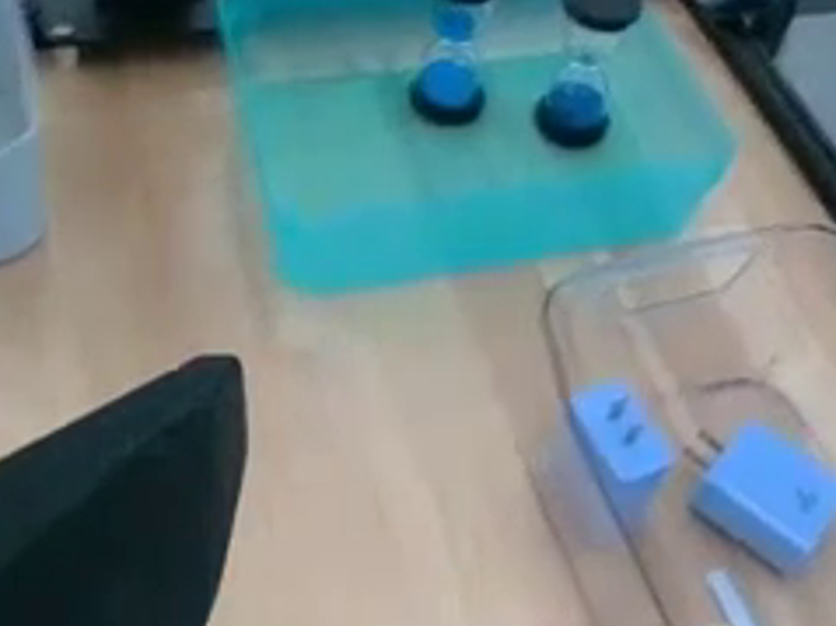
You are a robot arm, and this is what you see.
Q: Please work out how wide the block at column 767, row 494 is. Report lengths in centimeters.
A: It's about 5.6 cm across.
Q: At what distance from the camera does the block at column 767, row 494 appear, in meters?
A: I'd say 0.510 m.
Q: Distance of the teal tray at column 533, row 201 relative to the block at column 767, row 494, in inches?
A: Around 7.3 in, point to point.
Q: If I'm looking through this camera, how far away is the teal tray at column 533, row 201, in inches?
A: Somewhere near 23.1 in.
